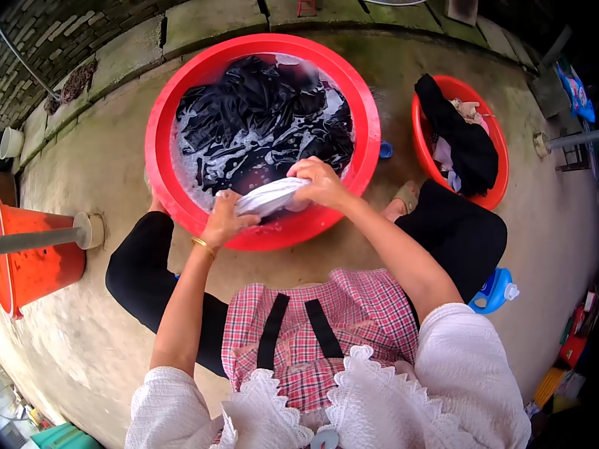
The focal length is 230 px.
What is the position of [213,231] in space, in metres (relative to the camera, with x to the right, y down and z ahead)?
(-0.150, 0.012, 0.385)

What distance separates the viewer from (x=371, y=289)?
45.6 centimetres

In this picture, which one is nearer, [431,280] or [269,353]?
[431,280]

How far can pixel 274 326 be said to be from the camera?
45.0 cm

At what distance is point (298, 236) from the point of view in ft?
2.002

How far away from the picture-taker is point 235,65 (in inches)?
25.54

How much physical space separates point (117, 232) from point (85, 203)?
0.993 feet

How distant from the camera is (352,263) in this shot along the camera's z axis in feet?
2.453

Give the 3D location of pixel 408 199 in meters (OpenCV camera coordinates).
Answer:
(0.387, -0.089, 0.750)

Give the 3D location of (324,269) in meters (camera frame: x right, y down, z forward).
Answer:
(0.085, 0.153, 0.770)

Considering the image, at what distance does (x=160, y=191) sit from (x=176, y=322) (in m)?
0.429

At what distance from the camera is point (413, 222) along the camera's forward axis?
1.926 ft

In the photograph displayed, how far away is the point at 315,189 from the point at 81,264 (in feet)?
3.794

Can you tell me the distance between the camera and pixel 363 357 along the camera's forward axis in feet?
0.763

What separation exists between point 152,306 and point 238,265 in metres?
0.422

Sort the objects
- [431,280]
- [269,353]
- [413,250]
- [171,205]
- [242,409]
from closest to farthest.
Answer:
[242,409] → [431,280] → [413,250] → [269,353] → [171,205]

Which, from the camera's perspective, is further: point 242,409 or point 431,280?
point 431,280

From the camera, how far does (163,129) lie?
596 millimetres

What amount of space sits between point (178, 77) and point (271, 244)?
63.9cm

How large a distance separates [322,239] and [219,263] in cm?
36.8

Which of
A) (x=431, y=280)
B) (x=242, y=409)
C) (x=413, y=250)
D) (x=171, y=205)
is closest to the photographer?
(x=242, y=409)

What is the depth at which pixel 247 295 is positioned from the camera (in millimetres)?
464

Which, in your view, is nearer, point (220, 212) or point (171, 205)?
point (220, 212)
